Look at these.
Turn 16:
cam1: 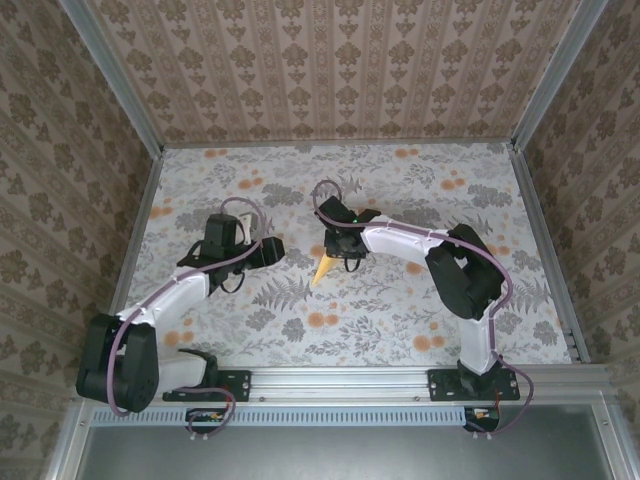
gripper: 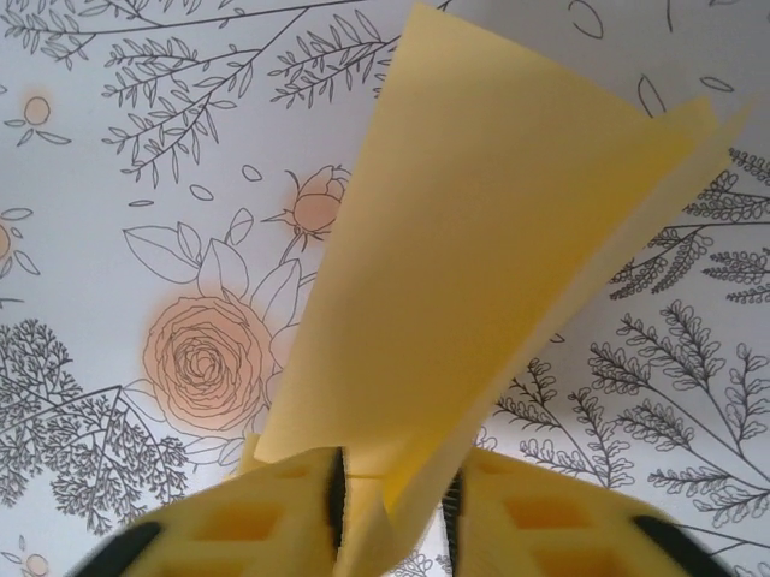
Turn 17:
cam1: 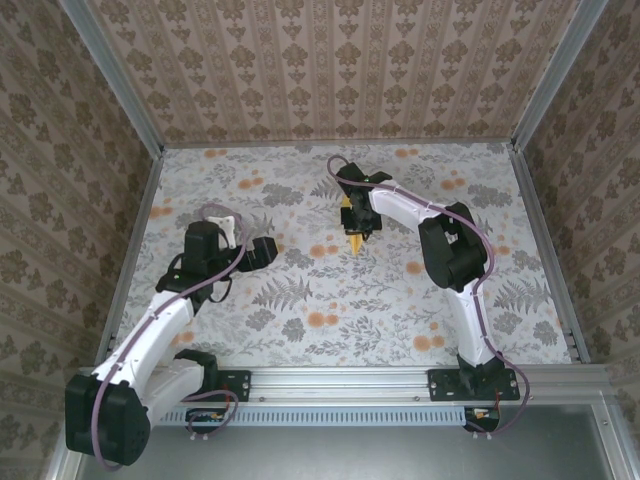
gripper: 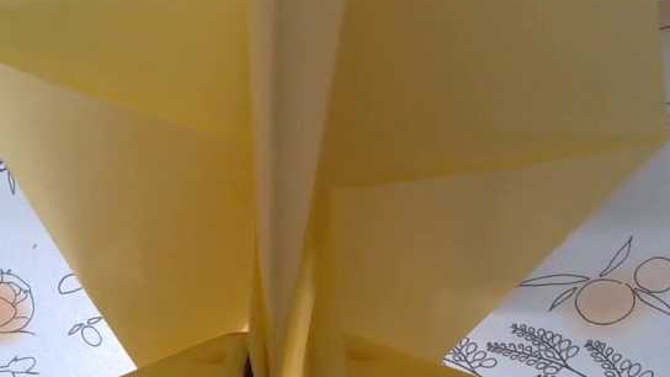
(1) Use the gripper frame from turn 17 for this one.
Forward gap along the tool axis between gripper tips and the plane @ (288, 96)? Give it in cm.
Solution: Approx. 0.9 cm.
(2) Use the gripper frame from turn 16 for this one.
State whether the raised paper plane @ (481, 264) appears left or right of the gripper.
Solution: Right.
